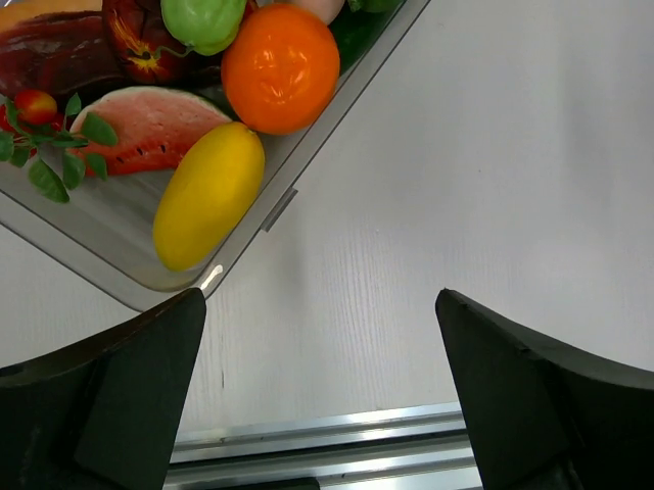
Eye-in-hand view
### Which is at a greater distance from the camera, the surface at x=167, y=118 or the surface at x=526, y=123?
The more distant is the surface at x=526, y=123.

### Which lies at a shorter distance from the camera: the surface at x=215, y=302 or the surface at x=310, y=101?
The surface at x=310, y=101 is closer.

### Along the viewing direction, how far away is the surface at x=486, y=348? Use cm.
Estimated at 10.6 cm.

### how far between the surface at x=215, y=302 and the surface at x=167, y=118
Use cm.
About 15.4 cm, straight-line.

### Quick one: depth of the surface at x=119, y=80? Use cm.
The surface at x=119, y=80 sits about 29.7 cm away.

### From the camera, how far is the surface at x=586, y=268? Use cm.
About 38.3 cm.

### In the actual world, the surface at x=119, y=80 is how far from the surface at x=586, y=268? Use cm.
roughly 44.2 cm

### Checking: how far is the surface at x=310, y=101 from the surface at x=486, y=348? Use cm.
I get 21.3 cm.

